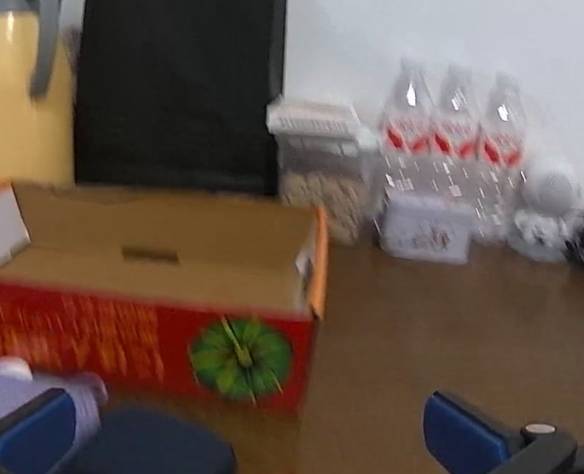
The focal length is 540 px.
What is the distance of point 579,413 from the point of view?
329 millimetres

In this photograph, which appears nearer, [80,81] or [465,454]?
[465,454]

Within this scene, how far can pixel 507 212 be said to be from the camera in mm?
672

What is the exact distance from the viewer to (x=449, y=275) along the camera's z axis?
0.56 metres

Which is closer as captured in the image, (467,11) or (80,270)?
(80,270)

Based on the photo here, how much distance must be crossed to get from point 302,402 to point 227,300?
0.17 meters

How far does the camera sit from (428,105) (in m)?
0.66

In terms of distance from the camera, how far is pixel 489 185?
65.3 centimetres

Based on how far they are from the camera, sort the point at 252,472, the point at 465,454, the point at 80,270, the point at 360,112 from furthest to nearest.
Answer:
the point at 360,112 > the point at 80,270 > the point at 252,472 > the point at 465,454

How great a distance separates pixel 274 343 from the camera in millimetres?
290

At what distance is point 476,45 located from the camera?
65.2cm

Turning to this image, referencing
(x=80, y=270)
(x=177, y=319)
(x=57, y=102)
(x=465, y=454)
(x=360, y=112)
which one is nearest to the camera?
(x=465, y=454)

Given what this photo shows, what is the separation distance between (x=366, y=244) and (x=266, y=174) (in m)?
0.14

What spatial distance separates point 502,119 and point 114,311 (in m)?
0.54

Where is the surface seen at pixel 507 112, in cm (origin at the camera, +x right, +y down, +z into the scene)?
(27.7, -16.0, 63.7)

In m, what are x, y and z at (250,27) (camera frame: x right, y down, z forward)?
(-0.044, -0.237, 0.573)

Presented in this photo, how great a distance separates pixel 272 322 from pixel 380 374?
11.9 centimetres

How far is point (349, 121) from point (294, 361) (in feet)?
1.09

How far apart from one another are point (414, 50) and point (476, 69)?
0.281ft

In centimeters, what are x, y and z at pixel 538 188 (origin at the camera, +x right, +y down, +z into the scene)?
(31.5, -6.4, 63.4)

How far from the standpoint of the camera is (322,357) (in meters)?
0.38

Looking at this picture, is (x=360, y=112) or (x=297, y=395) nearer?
(x=297, y=395)

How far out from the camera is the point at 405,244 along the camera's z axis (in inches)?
23.69
